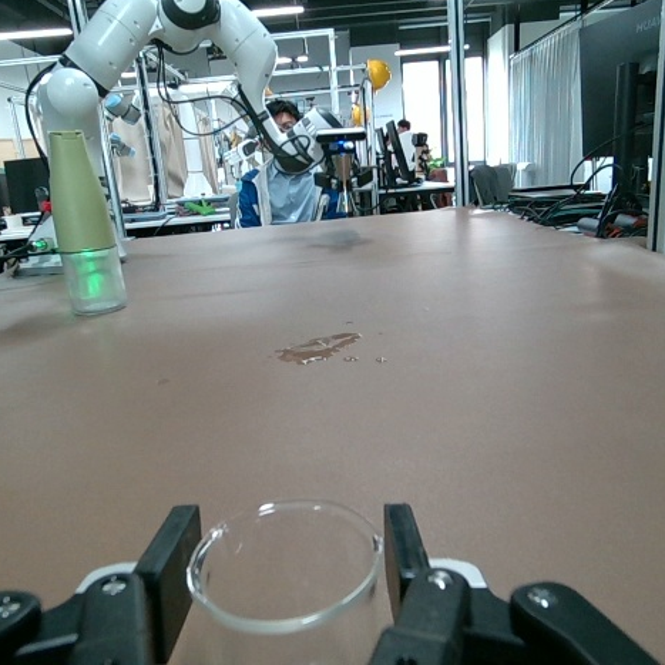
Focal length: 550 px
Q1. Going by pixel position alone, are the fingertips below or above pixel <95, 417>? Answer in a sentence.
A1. In the image, the fingertips are below pixel <95, 417>.

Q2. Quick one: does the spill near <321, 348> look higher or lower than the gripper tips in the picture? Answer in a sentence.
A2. The spill near <321, 348> is higher in the picture.

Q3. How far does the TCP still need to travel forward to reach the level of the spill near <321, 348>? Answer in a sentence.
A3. That'd be 34.4 centimeters.

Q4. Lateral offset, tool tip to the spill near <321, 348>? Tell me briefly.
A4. 0.7 centimeters right or so.

